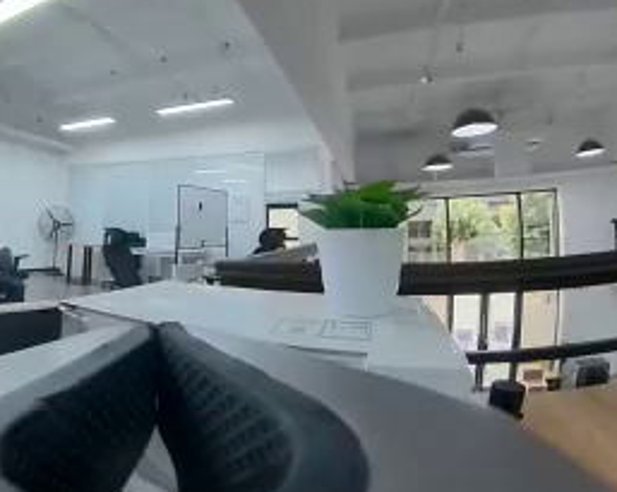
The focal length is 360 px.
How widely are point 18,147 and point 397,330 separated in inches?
297.79

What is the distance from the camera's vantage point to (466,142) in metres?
7.035

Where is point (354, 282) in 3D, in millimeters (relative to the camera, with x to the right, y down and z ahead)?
(52, 41, 452)

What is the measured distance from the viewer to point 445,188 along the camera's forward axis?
7319 millimetres

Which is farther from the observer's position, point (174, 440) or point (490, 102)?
point (490, 102)

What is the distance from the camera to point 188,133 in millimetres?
6082

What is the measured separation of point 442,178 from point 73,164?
736.0cm

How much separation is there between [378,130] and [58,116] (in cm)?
643.5

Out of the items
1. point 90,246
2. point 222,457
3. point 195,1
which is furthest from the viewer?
point 90,246

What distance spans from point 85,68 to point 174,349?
632.8 centimetres

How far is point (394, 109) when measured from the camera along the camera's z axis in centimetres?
668.5

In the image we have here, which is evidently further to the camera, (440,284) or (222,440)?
(440,284)

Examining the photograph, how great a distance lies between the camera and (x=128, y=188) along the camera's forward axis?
239.13 inches

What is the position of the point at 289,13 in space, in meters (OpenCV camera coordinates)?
(-0.021, -1.168, 1.660)

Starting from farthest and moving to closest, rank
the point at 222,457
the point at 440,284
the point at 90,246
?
1. the point at 90,246
2. the point at 440,284
3. the point at 222,457

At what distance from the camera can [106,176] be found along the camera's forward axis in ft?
19.926

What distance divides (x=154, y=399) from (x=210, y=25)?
5.040 meters

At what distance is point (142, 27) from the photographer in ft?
12.548

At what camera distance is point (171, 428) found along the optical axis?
0.107 meters

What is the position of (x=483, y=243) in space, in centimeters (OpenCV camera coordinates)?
(323.4, 5.6, 713.1)

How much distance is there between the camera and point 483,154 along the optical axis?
710.3 centimetres

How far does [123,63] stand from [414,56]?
4.485m

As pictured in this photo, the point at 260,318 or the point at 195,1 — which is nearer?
the point at 260,318
